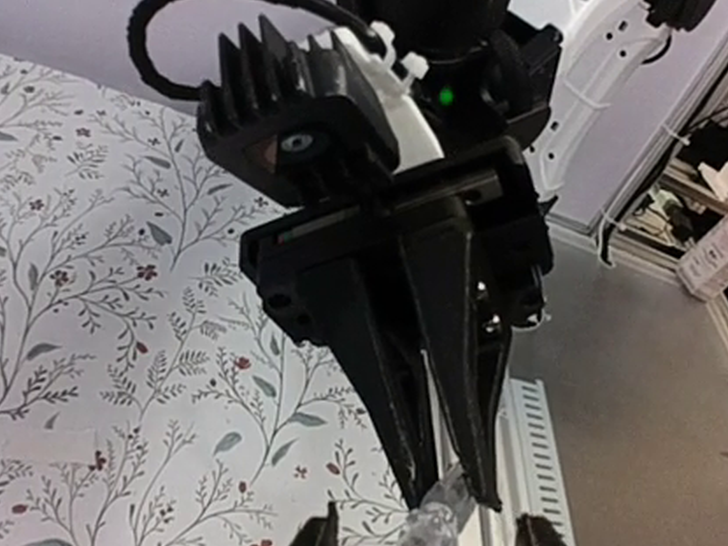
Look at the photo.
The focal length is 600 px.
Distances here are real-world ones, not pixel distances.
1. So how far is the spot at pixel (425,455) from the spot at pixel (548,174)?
38.7 cm or so.
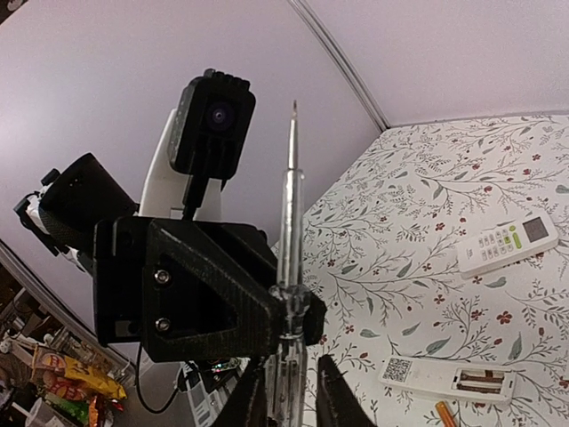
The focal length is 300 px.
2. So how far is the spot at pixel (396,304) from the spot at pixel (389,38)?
61.9 cm or so.
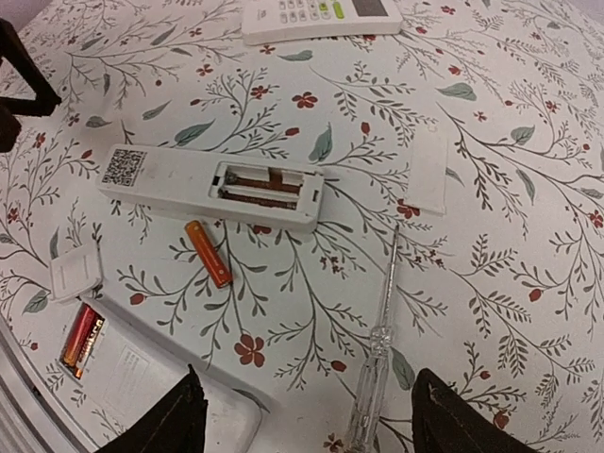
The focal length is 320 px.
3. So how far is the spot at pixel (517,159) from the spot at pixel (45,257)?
35.8 cm or so.
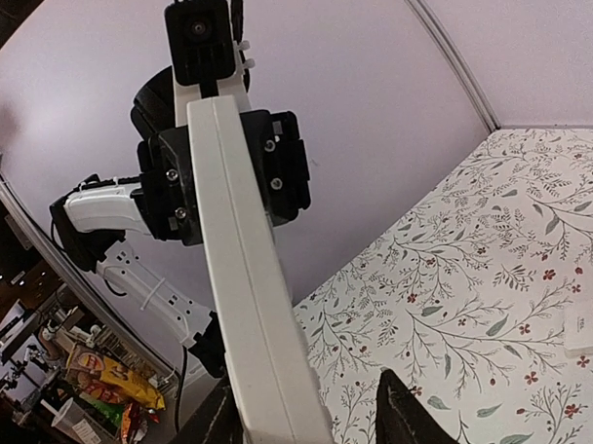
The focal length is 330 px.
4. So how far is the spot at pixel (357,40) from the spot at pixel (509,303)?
60.0 cm or so.
